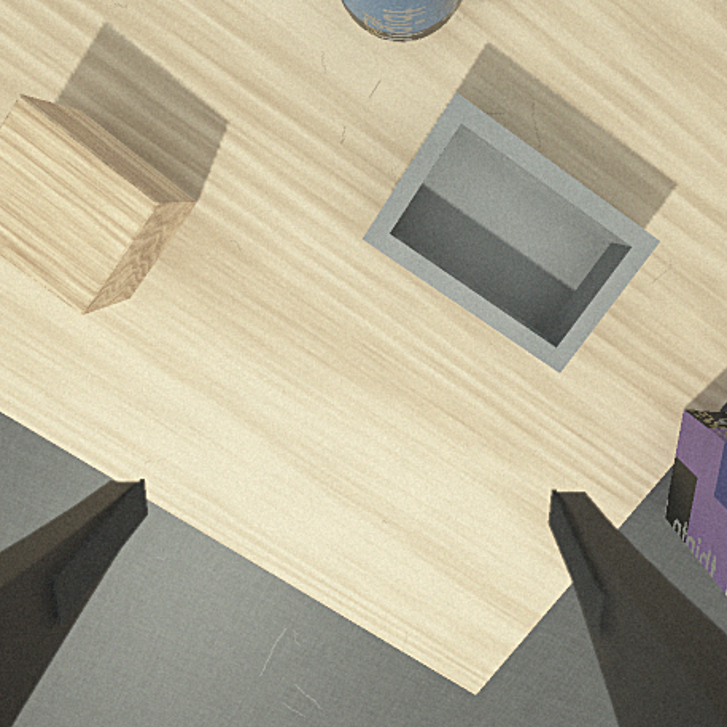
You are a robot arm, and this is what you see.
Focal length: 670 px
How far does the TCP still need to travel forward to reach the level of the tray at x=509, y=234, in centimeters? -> That'd be 17.8 centimeters.
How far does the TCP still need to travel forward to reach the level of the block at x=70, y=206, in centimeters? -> That'd be 13.6 centimeters.
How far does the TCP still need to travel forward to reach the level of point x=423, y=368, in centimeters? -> That'd be 18.0 centimeters.
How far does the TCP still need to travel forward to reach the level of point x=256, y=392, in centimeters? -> That'd be 18.0 centimeters.
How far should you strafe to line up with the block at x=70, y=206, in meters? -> That's 0.112 meters to the left.
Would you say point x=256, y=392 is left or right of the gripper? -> Looks like left.
